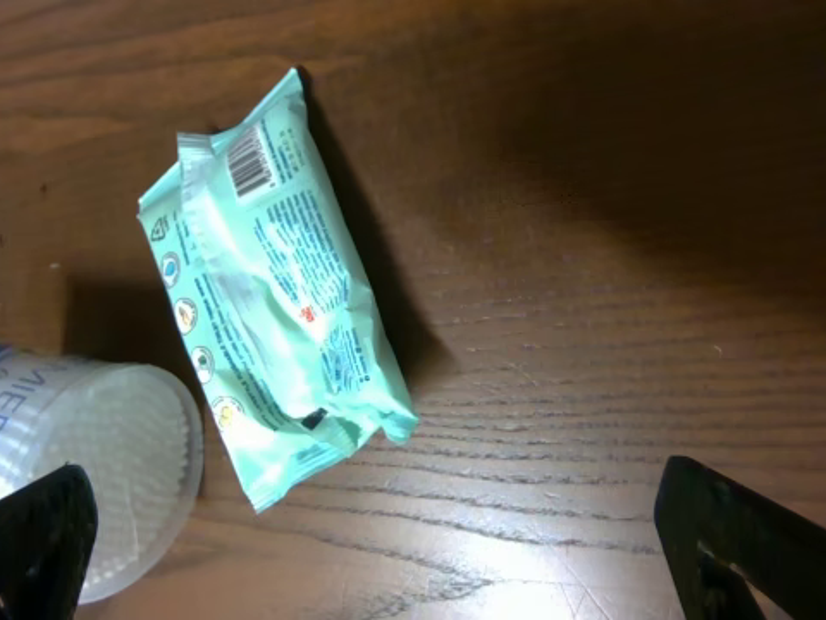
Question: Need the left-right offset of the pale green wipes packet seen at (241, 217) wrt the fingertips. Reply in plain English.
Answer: Taken left-right from the claw, the pale green wipes packet is located 0.042 m to the left.

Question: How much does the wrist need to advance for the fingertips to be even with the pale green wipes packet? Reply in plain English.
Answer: Ignoring sideways offset, the pale green wipes packet is ahead of the fingertips along the gripper's axis by 0.109 m.

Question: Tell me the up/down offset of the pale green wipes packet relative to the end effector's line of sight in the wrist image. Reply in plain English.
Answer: From the hand camera's perspective, the pale green wipes packet is offset from the gripper centerline by 0.021 m up.

